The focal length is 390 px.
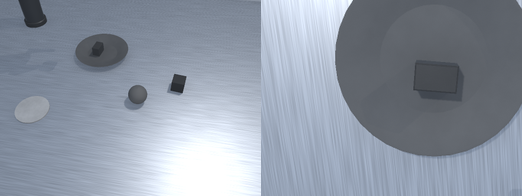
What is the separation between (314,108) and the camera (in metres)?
0.412

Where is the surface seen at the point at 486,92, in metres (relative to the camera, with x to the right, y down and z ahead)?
(0.095, -0.006, 0.383)

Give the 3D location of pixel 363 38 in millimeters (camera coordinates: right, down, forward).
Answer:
(-27, -58, 382)

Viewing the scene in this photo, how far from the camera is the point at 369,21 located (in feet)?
1.239

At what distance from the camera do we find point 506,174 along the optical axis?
403 millimetres

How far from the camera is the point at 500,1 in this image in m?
0.357

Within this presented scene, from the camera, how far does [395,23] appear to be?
0.383 metres

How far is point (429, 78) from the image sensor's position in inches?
13.99

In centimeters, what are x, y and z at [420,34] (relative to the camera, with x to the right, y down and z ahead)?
(2.9, -6.2, 38.3)

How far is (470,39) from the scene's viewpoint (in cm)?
37.8

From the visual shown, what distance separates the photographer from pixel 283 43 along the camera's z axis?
15.86 inches

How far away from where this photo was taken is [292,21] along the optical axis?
39.8 centimetres
